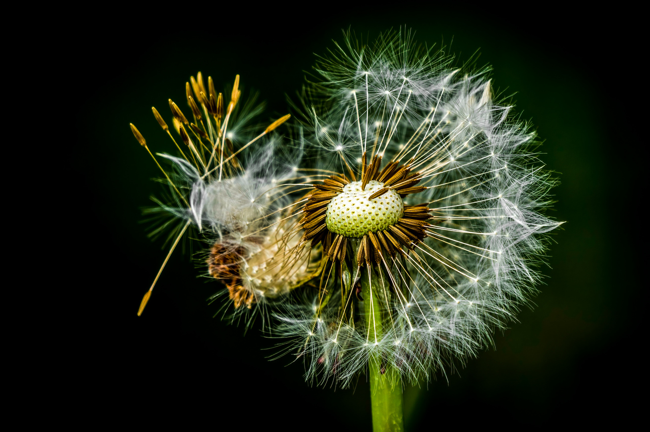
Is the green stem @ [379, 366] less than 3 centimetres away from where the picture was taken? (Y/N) N
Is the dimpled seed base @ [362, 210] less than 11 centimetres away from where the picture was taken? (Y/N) Y
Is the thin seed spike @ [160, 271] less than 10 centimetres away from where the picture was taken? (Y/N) Y
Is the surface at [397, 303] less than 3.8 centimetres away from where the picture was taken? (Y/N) N
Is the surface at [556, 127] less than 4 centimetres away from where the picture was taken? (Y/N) N
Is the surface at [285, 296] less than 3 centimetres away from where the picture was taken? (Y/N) N
